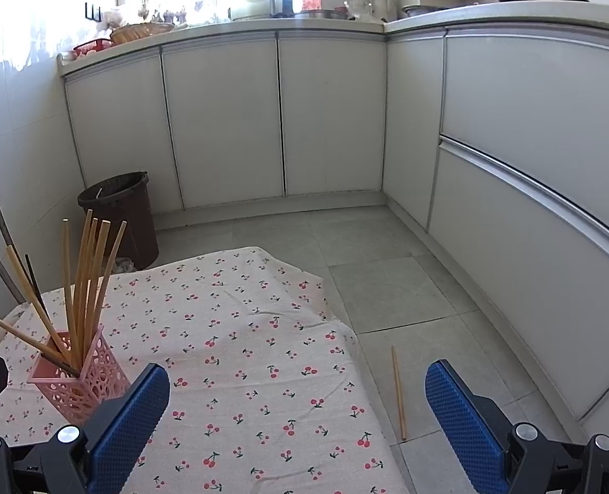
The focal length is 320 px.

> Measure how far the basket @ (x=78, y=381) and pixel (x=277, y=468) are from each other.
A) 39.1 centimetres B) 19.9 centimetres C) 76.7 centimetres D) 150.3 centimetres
B) 19.9 centimetres
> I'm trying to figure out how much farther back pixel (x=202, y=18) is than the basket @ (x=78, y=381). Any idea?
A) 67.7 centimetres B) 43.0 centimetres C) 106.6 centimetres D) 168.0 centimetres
C) 106.6 centimetres
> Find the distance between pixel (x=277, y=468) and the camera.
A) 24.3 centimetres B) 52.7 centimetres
A) 24.3 centimetres
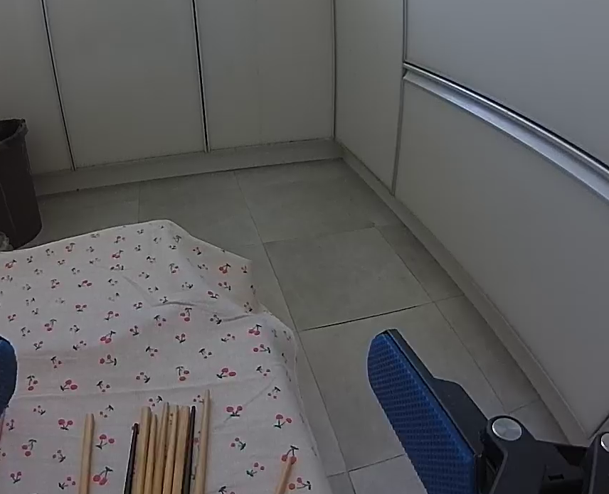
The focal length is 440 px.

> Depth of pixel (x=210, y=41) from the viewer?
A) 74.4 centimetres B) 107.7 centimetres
B) 107.7 centimetres
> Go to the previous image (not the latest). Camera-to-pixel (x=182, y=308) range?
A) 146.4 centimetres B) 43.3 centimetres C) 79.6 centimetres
B) 43.3 centimetres
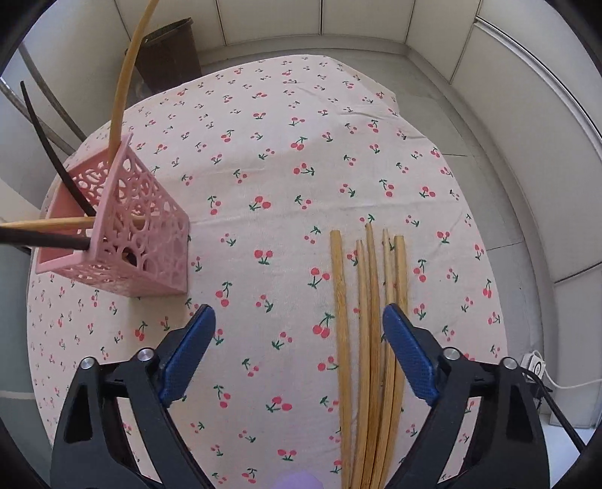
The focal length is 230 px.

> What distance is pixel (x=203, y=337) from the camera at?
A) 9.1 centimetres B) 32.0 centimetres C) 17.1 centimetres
A) 9.1 centimetres
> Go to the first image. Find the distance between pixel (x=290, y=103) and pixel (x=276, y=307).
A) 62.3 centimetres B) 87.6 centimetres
B) 87.6 centimetres
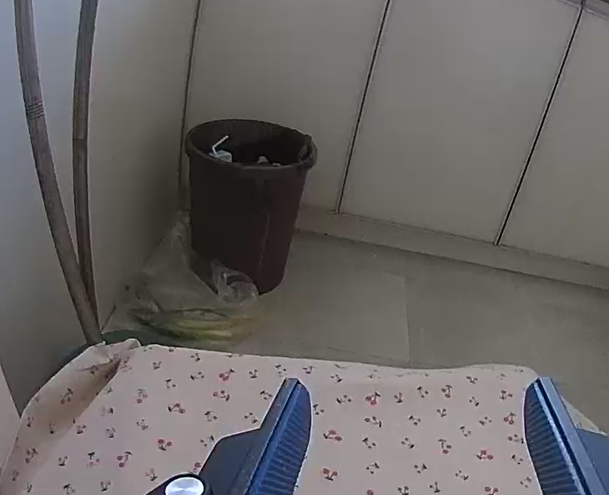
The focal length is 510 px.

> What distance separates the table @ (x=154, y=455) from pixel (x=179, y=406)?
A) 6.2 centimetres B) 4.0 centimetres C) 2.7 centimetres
A) 6.2 centimetres
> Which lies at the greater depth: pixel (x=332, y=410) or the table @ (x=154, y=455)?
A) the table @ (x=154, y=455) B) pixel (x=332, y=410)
B) pixel (x=332, y=410)
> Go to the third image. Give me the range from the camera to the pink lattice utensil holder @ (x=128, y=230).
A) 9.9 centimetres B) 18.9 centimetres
A) 9.9 centimetres
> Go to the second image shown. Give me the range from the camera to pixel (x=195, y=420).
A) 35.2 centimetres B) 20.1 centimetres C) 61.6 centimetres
A) 35.2 centimetres
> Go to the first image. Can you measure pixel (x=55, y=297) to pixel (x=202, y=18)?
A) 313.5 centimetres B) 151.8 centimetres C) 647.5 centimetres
B) 151.8 centimetres
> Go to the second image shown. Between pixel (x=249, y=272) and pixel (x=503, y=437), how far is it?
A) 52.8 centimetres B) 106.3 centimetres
A) 52.8 centimetres
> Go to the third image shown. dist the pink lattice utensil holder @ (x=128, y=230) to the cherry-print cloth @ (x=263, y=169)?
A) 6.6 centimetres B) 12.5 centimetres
B) 12.5 centimetres
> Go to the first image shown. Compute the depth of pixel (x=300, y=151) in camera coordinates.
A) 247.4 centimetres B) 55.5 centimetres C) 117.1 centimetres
C) 117.1 centimetres
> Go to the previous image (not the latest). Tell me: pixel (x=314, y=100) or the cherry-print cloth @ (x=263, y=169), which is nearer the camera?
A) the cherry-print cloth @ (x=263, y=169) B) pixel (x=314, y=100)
A) the cherry-print cloth @ (x=263, y=169)
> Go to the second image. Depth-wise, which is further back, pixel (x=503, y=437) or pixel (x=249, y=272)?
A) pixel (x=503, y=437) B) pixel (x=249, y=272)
B) pixel (x=249, y=272)
